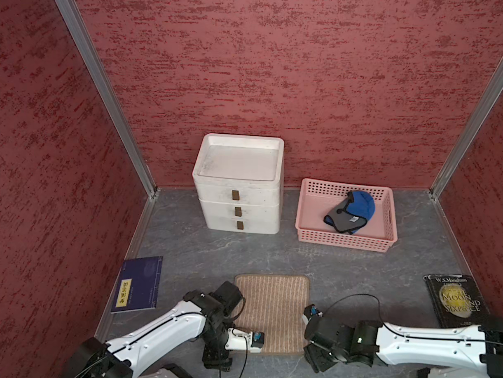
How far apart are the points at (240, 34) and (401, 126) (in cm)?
60.9
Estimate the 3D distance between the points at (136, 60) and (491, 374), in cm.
109.0
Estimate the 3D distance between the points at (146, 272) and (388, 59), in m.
0.999
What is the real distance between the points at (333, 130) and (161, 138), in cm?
62.1
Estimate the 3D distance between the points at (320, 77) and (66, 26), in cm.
69.7
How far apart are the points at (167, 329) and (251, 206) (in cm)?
52.4
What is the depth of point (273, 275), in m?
0.990
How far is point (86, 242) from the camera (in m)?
0.861
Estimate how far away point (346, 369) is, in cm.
81.2
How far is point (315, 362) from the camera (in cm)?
71.5
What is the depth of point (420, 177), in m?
1.226
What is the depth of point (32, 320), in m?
0.676
